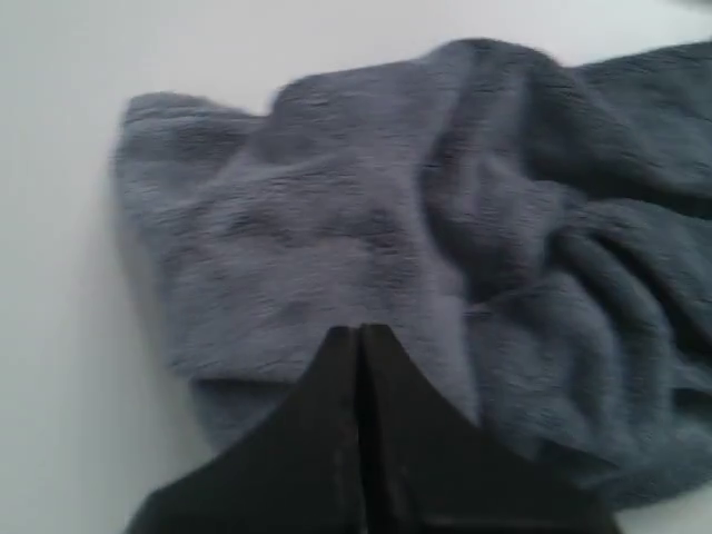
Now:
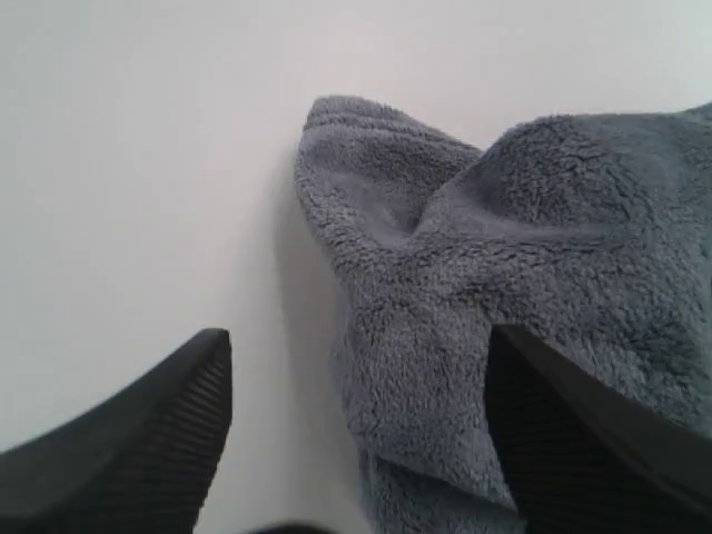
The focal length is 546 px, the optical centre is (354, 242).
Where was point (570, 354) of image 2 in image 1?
[318, 255]
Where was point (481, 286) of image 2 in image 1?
[246, 218]
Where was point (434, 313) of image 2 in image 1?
[214, 249]
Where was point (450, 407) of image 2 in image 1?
[235, 320]
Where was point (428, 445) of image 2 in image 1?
[222, 354]
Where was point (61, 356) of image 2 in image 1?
out of view
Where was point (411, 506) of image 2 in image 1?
[226, 413]
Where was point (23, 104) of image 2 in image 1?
out of view
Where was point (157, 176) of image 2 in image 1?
out of view
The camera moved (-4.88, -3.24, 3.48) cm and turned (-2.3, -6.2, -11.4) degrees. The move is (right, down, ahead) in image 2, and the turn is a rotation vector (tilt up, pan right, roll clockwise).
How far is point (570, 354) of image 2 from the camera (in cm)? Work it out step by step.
Same point in image 1: (318, 255)
Lens distortion: small
Without the rotation = (318, 255) rotated by (2.3, 6.2, 11.4) degrees = (377, 232)
Parallax in x = 377 - 570 = -193 px
Pixels from centre = 377 - 354 = 23 px
Depth = (focal length · move right - pixels from centre · move ahead) / parallax = (546 · (-4.88) - 23 · 3.48) / (-193) = (-2664.48 - 80.04) / (-193) = -2744.52 / (-193) = 14.2 cm
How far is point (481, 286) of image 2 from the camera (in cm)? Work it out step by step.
Same point in image 1: (246, 218)
Lens distortion: small
Without the rotation = (246, 218) rotated by (2.3, 6.2, 11.4) degrees = (315, 182)
Parallax in x = 315 - 481 = -166 px
Pixels from centre = 315 - 354 = -39 px
Depth = (focal length · move right - pixels from centre · move ahead) / parallax = (546 · (-4.88) - (-39) · 3.48) / (-166) = (-2664.48 - (-135.72)) / (-166) = -2528.76 / (-166) = 15.2 cm
